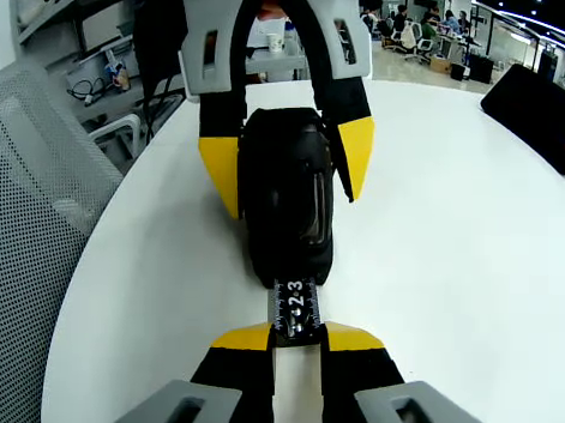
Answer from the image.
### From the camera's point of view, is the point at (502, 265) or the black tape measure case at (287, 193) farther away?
the point at (502, 265)

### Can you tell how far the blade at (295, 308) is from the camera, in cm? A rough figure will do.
~13 cm

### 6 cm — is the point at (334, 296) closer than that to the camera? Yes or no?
no

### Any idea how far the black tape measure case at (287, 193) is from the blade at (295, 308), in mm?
~61 mm

